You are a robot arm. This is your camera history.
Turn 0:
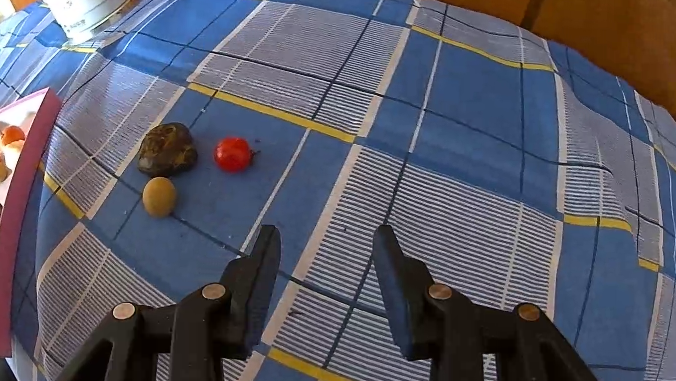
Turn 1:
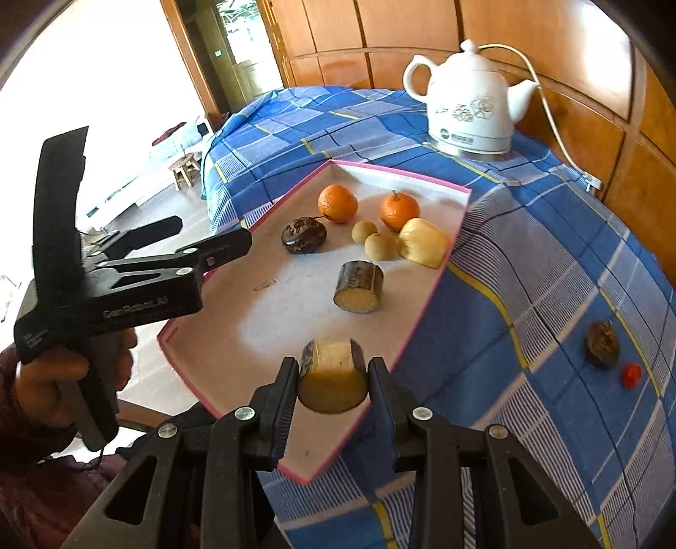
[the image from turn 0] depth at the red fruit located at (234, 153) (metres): 0.206
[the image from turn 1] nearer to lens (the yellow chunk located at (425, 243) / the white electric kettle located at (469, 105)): yellow chunk
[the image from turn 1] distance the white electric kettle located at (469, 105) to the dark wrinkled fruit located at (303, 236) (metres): 0.305
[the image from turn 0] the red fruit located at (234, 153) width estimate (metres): 0.028
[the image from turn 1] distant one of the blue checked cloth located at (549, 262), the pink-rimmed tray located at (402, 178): pink-rimmed tray
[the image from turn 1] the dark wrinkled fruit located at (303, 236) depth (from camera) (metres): 0.240
